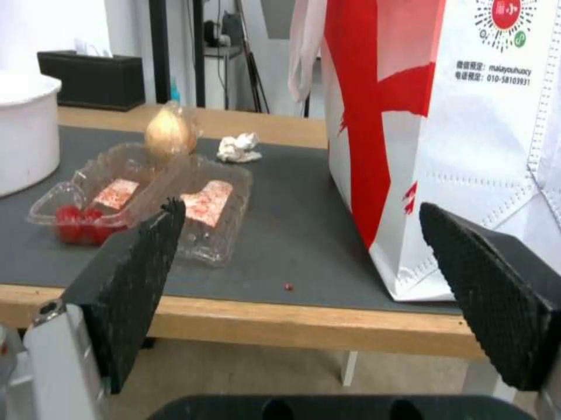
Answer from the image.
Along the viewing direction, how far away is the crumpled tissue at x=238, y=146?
50.5 centimeters.
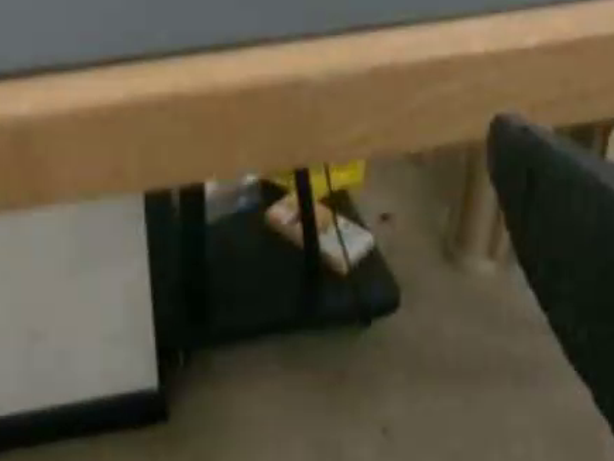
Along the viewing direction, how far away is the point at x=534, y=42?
20.1 centimeters.
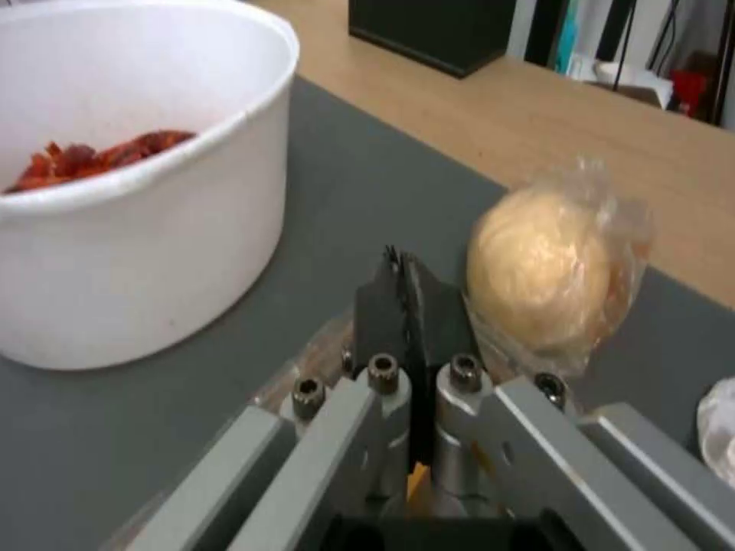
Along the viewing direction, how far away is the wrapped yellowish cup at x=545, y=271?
18.8 centimeters.
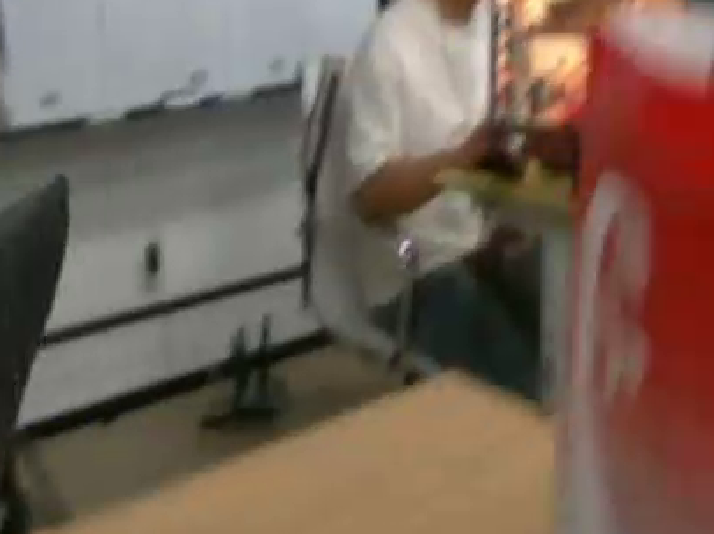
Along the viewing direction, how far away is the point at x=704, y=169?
23.6 centimeters.
